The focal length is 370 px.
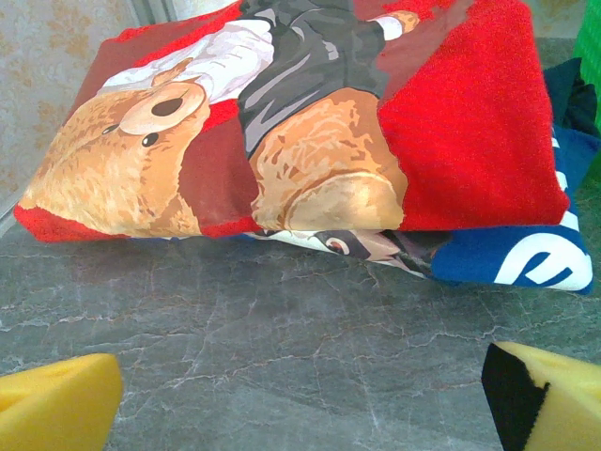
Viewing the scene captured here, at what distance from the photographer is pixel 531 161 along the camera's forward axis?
0.363 ft

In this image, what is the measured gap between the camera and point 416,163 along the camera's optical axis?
11.8 centimetres

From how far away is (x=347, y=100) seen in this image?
0.424ft

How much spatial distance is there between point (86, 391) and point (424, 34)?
16.4 centimetres

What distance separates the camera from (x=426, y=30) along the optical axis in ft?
0.489

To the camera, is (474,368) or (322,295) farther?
(322,295)

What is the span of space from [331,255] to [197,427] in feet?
0.342

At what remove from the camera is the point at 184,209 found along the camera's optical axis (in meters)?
0.153

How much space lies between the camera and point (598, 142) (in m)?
0.190

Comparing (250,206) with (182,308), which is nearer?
(250,206)

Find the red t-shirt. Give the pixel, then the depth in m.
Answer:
(451, 141), 0.117 m

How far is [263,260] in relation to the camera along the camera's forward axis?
0.204m

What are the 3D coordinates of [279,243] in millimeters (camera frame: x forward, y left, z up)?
(211, 9, -10)

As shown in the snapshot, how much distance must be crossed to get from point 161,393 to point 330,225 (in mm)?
107

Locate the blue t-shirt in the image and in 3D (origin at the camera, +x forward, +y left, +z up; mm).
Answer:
(507,254), at (139, -80, -10)

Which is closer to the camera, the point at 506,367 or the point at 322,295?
the point at 506,367

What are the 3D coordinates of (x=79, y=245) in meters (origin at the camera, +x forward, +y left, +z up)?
(0.221, 0.131, -0.012)

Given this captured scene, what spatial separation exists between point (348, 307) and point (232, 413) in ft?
0.234

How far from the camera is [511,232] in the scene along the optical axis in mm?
138
